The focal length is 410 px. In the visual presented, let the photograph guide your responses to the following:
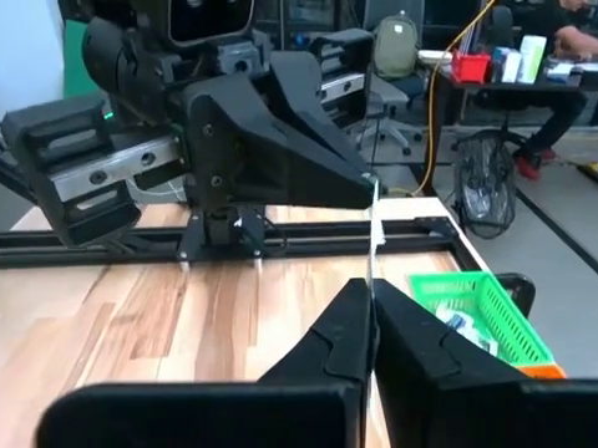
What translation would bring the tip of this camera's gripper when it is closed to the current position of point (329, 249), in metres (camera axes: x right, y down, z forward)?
(0.030, 0.022, 0.531)

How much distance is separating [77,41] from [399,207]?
10.213 ft

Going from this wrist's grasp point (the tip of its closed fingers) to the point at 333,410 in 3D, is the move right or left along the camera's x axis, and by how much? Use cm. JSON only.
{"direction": "left", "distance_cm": 1.7}

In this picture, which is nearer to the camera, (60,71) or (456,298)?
(456,298)

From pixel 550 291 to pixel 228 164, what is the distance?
2.062 m

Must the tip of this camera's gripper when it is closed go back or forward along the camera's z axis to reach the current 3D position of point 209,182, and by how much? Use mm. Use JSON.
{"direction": "forward", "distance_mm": 68}

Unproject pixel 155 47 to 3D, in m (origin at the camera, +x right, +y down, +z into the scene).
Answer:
(-0.064, -0.079, 0.187)

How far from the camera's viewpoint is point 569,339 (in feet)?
5.113

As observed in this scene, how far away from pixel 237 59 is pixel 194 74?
0.067 ft

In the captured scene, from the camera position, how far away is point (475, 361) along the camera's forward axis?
0.060 metres

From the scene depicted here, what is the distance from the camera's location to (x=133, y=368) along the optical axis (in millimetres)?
462

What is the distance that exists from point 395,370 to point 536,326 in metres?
1.874

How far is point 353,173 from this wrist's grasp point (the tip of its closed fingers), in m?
0.058

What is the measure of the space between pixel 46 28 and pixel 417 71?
2561 mm

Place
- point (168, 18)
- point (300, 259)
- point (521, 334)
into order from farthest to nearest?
point (300, 259)
point (521, 334)
point (168, 18)

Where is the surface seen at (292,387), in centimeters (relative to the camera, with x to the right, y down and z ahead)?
(-0.1, 1.4, 3.5)

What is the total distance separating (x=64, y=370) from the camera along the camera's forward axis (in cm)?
46.1

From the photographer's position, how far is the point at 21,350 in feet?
1.596

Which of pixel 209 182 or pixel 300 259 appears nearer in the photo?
pixel 209 182

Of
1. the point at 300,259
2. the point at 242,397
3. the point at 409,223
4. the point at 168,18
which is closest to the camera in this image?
the point at 242,397

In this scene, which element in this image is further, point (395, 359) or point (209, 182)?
point (209, 182)

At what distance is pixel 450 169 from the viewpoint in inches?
110.22

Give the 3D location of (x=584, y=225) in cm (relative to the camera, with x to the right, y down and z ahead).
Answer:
(172.5, 1.2, 228.1)

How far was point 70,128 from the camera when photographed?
0.148 meters

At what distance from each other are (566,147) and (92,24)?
388.6 centimetres

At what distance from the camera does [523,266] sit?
6.440 ft

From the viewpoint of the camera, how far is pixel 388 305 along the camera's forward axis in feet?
0.279
